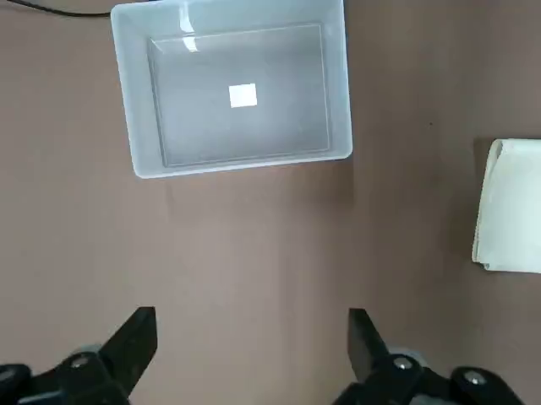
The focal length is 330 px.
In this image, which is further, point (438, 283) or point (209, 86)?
point (438, 283)

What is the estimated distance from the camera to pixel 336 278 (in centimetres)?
61.0

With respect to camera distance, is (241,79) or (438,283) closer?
(241,79)

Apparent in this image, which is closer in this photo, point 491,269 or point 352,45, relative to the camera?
point 352,45

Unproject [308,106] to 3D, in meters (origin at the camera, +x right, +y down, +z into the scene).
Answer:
(0.064, -0.174, 0.567)

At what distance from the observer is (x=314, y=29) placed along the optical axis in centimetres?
54.8

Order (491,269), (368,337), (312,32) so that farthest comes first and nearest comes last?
(491,269) > (312,32) > (368,337)

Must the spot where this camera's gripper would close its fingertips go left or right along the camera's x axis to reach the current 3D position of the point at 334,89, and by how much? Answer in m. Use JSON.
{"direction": "right", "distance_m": 0.108}

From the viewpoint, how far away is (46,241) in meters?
0.596

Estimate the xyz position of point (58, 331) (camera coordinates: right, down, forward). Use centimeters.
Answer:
(-40.7, 23.8, 62.1)

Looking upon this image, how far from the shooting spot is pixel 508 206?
0.581 m

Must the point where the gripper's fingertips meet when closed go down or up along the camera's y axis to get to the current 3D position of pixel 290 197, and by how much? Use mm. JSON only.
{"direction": "up", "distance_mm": 67}

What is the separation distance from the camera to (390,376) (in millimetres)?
90

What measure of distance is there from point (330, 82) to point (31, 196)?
1.844 feet

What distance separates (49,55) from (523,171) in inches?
33.15

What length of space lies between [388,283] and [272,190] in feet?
0.913

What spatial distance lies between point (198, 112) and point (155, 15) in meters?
0.155

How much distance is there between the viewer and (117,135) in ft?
1.873

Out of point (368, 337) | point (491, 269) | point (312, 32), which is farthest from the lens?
point (491, 269)

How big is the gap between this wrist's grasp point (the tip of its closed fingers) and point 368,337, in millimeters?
60

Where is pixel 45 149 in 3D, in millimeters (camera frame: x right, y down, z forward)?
(-399, -101, 573)

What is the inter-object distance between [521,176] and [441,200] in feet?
0.462

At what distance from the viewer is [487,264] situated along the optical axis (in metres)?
0.597

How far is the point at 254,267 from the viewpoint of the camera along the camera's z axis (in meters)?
0.607

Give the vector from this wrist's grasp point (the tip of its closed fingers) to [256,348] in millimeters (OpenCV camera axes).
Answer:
(-21, 221, 473)

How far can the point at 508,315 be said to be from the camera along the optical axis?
2.043 feet

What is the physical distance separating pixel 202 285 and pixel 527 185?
2.002 ft
